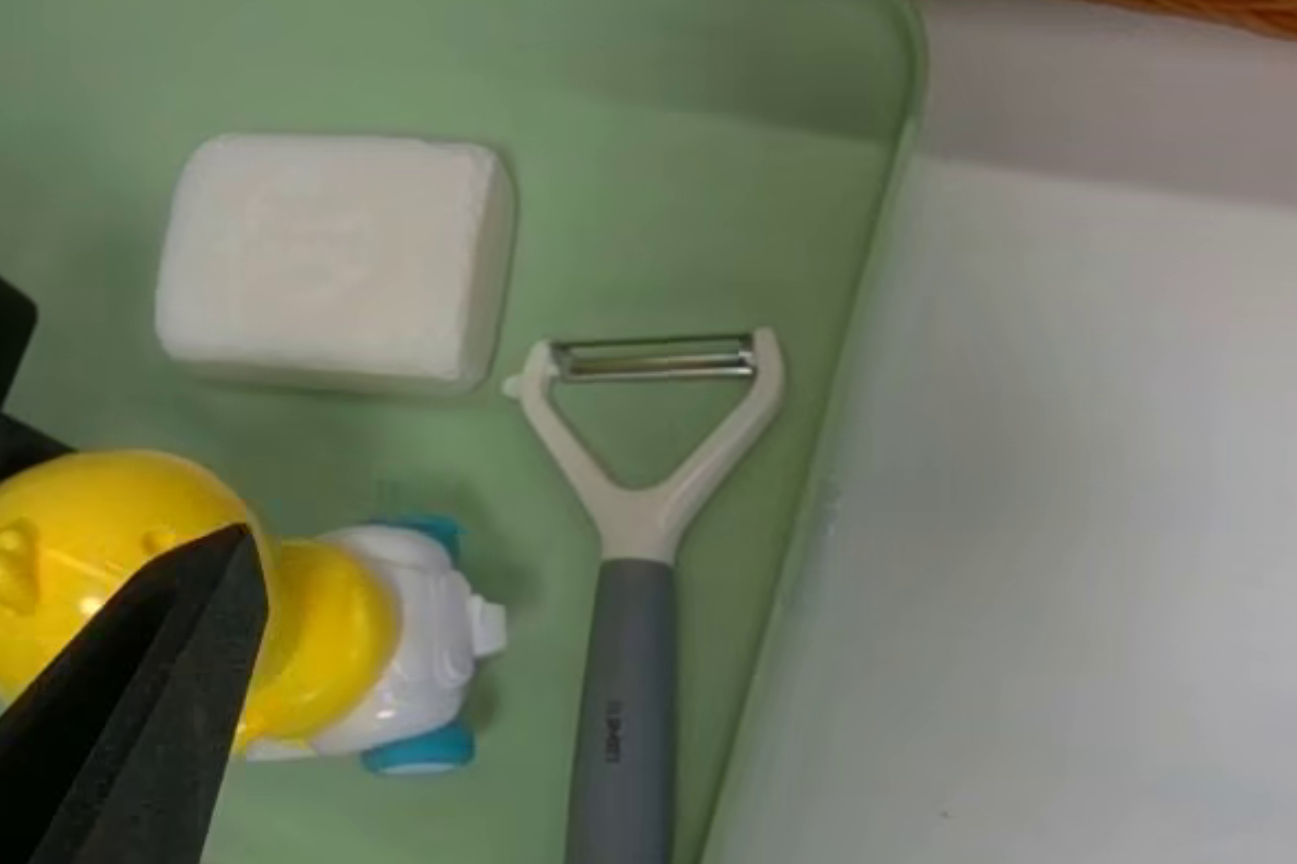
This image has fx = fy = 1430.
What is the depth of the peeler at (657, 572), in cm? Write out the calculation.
Actual size ≈ 12.0 cm
Edge pixels: (643, 342), (673, 834)
Size in pixels = √((673 − 643)² + (834 − 342)²) = 493 px
Distance = focal length × actual size ÷ size in pixels = 1430 × 12.0 ÷ 493 = 34.8 cm
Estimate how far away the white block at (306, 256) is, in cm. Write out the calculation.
Actual size ≈ 8.8 cm
Edge pixels: (165, 245), (507, 273)
Size in pixels = √((507 − 165)² + (273 − 245)²) = 343 px
Distance = focal length × actual size ÷ size in pixels = 1430 × 8.8 ÷ 343 = 36.7 cm
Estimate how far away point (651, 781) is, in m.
0.324
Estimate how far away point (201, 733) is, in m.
0.108
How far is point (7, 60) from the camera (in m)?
0.414
